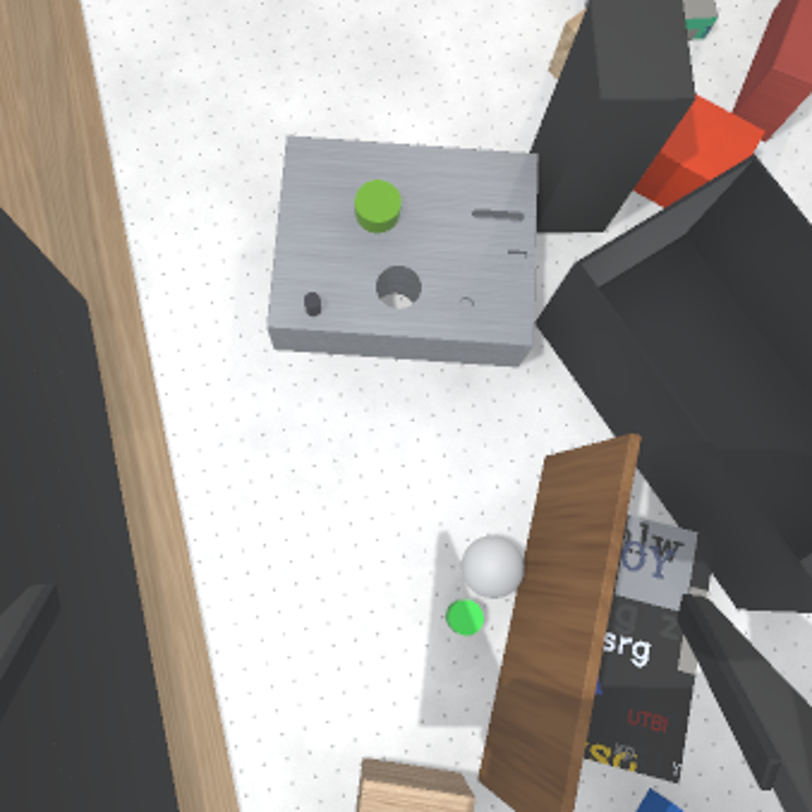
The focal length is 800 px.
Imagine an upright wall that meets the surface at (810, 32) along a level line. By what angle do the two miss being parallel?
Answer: 90 degrees
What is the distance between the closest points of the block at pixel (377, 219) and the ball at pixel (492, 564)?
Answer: 3.9 inches
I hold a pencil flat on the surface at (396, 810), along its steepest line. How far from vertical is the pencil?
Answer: 90 degrees
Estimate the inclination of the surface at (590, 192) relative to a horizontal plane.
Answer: 90 degrees
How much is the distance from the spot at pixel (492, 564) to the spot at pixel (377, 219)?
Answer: 7.4 inches
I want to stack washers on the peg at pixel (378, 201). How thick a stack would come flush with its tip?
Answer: 0.5 inches
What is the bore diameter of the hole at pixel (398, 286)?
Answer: 1.0 inches
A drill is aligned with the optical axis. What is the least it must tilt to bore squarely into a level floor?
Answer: 13 degrees
